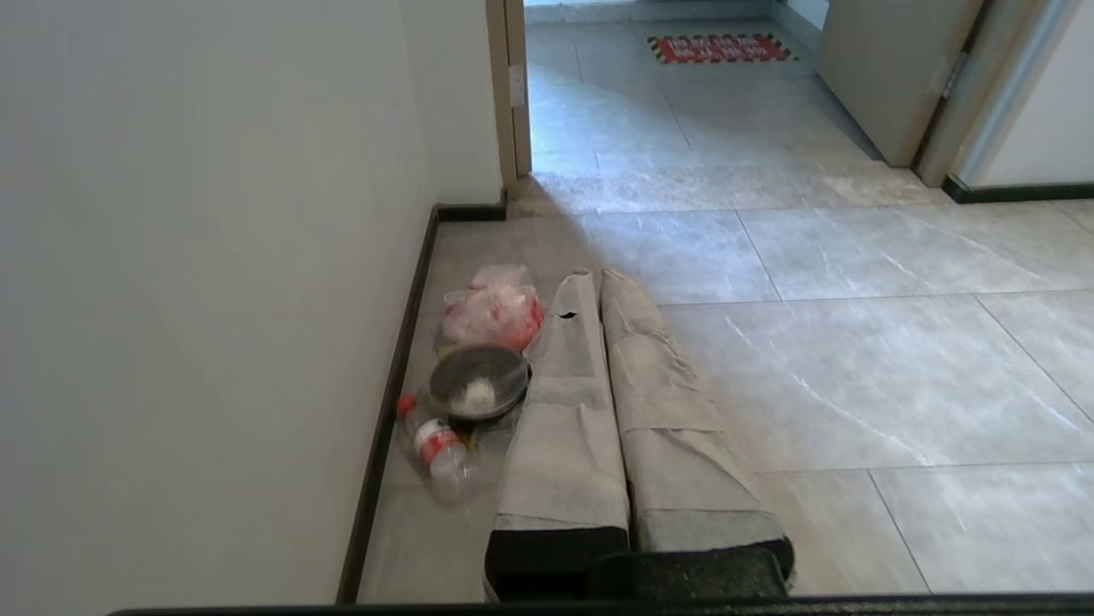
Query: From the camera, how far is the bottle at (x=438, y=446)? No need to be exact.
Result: Approx. 85 centimeters
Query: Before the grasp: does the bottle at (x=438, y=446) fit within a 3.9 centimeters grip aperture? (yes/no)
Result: No
